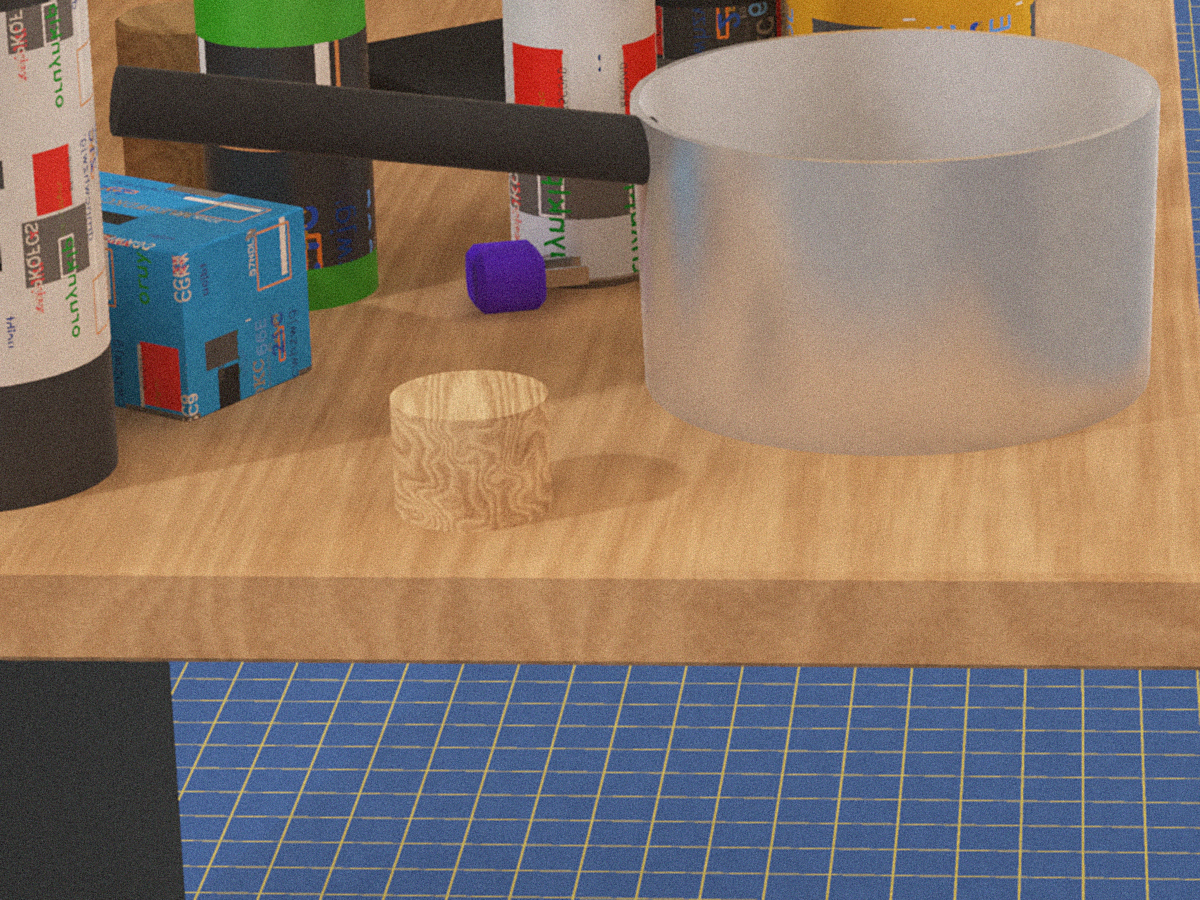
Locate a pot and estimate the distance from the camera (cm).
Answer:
[812,247], 139.3 cm

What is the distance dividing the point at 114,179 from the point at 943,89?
0.925 feet

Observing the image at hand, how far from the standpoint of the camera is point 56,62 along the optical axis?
4.463ft

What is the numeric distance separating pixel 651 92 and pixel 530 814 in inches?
79.33

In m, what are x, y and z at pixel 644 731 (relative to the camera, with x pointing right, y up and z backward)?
(0.035, -0.224, -3.606)

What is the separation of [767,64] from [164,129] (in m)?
0.234

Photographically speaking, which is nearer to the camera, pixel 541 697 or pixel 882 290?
pixel 882 290

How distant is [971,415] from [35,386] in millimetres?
288

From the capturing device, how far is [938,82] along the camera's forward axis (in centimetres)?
153.8

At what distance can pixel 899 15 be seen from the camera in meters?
1.559

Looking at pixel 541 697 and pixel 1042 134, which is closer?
pixel 1042 134

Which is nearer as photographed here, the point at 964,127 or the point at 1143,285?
the point at 1143,285

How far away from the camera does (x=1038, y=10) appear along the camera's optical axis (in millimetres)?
1954

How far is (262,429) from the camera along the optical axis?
1.455 meters

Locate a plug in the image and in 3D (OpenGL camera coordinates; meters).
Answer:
[517,275], at (-0.028, 0.060, -1.555)

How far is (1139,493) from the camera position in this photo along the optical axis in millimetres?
1372

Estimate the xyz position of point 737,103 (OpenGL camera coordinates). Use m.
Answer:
(0.046, 0.116, -1.526)

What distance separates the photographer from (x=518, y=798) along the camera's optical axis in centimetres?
348.8

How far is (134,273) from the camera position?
1458 mm
